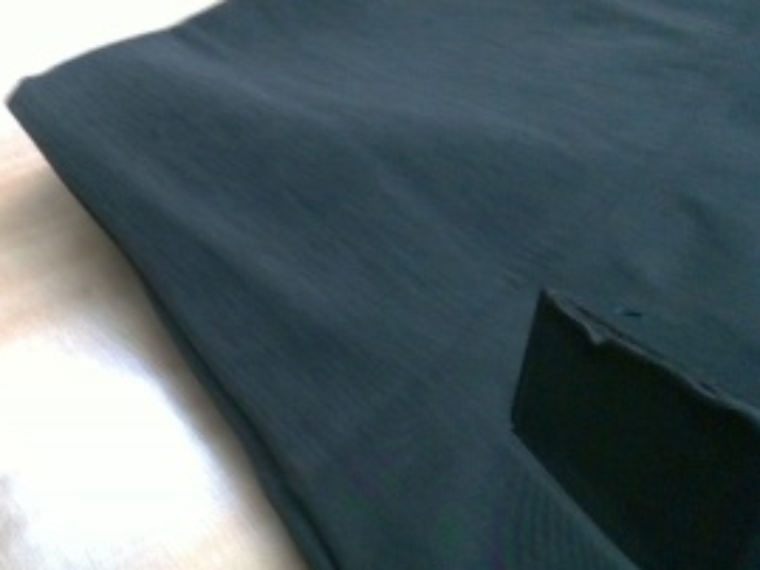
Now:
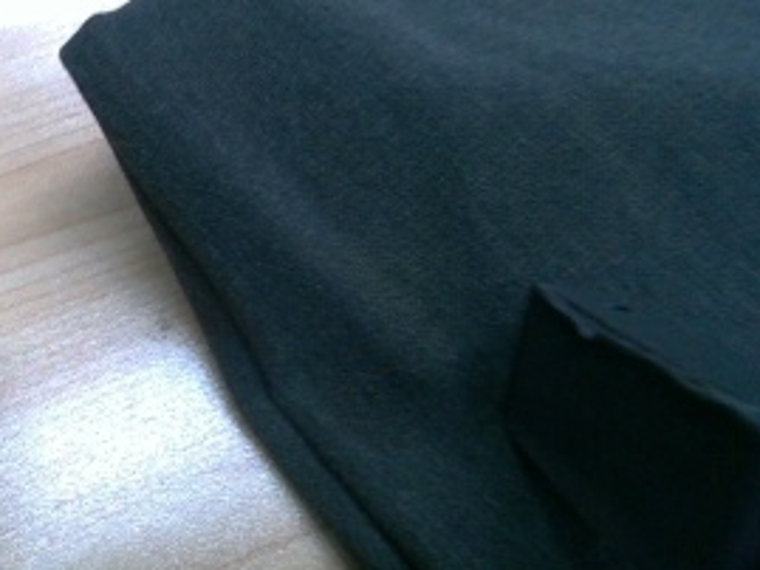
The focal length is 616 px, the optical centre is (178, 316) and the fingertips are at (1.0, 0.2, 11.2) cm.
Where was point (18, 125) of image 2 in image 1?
out of view
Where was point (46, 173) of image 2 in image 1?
[2, 194]
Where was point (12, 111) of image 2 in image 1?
out of view
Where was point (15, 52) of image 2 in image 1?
out of view
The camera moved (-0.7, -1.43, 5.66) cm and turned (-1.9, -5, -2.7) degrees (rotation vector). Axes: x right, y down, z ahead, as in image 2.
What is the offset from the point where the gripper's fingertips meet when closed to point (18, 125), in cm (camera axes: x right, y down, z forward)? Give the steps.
Match in image 1: out of view, so can't triangulate
Depth by eye ≈ 12.4 cm
Right of the camera = (x - centre x) × depth / focal length = (18 - 178) × 12.4 / 616 = -3.2 cm
Down from the camera = (y - centre y) × depth / focal length = (125 - 316) × 12.4 / 616 = -3.8 cm
Offset = (right, down, depth) - fingertips = (-3.2, -3.8, 12.4) - (1.0, 0.2, 11.2) = (-4.2, -4.0, 1.2) cm
If I closed now, would that point be between the fingertips? no
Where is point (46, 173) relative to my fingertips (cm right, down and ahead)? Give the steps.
Match in image 1: (2, 194)
Lens distortion: small, but the point shifts too little to triangulate reliably
Depth by eye ≈ 12.0 cm
Right of the camera = (x - centre x) × depth / focal length = (46 - 178) × 12.0 / 616 = -2.6 cm
Down from the camera = (y - centre y) × depth / focal length = (173 - 316) × 12.0 / 616 = -2.8 cm
Offset = (right, down, depth) - fingertips = (-2.6, -2.8, 12.0) - (1.0, 0.2, 11.2) = (-3.6, -3.0, 0.8) cm
If I closed now, would that point be between the fingertips? no
